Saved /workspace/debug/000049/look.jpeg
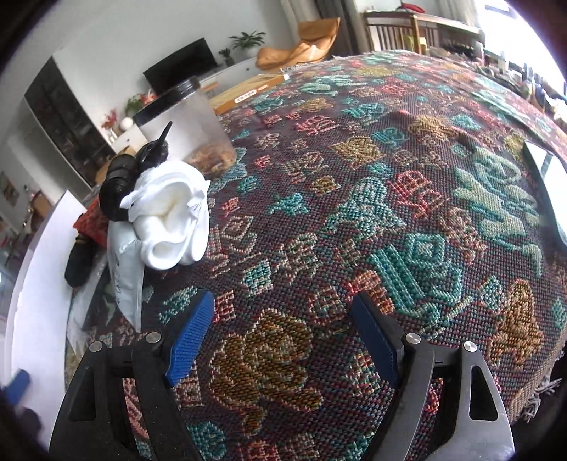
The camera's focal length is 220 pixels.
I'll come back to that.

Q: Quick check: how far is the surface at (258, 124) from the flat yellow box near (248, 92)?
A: 18.0 cm
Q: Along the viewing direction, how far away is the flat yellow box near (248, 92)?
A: 40.2 cm
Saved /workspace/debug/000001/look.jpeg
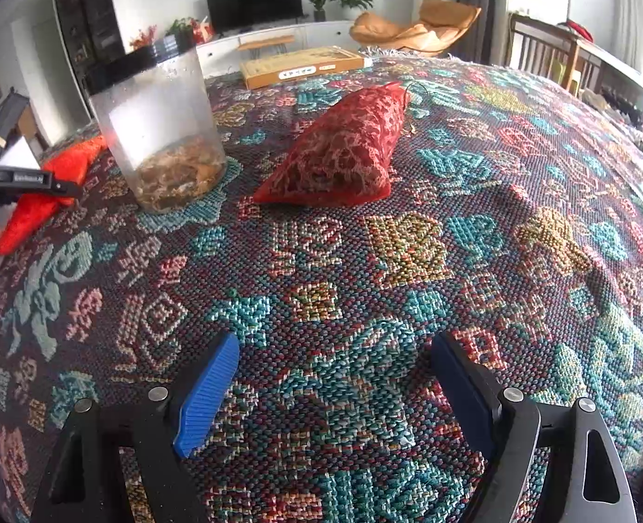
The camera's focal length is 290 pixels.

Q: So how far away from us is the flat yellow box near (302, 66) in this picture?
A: 34.5 cm
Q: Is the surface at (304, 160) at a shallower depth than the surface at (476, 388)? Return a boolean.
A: False
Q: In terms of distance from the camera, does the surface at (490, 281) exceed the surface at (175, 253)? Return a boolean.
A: False
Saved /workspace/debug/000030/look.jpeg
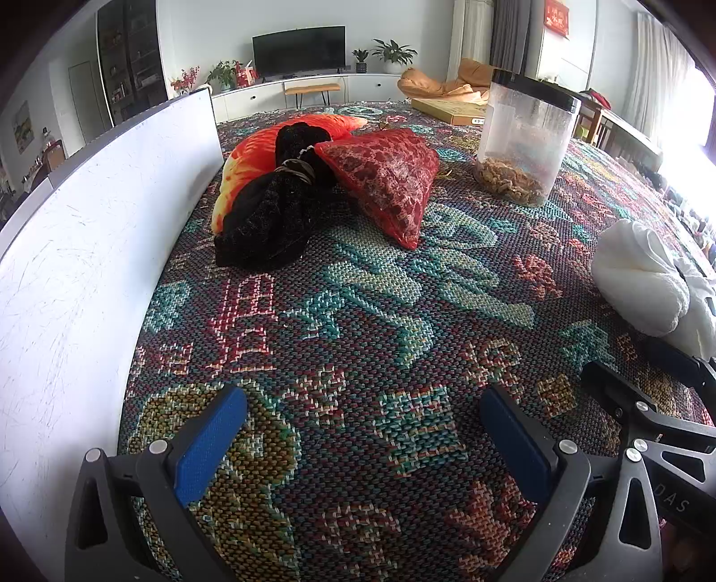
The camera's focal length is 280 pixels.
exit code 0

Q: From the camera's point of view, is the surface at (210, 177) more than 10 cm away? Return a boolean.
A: True
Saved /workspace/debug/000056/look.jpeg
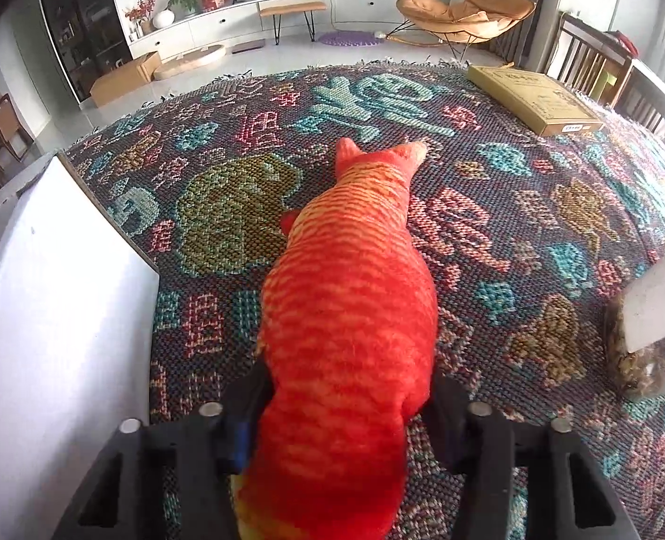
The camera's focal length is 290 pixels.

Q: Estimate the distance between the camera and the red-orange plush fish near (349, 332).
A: 8.2 cm
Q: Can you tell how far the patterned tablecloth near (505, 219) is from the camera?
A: 16.5 cm
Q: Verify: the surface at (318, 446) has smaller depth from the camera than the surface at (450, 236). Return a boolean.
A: True
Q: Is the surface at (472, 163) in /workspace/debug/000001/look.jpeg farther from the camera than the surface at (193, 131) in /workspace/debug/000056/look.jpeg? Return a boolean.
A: False
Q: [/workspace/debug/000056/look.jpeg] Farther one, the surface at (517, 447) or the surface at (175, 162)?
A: The surface at (175, 162)
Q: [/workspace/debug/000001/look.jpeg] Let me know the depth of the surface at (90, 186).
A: 24.5 cm
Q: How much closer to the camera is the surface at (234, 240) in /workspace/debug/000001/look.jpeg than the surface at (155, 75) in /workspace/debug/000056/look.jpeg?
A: 144.7 cm
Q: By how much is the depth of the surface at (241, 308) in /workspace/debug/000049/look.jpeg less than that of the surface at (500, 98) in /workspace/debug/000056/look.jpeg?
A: 10.2 cm
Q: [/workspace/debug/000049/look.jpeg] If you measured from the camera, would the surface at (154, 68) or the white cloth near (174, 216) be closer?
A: The white cloth near (174, 216)
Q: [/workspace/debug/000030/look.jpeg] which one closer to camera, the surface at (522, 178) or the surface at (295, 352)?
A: The surface at (295, 352)
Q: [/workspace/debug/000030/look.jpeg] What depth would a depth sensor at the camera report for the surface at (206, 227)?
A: 18.6 cm
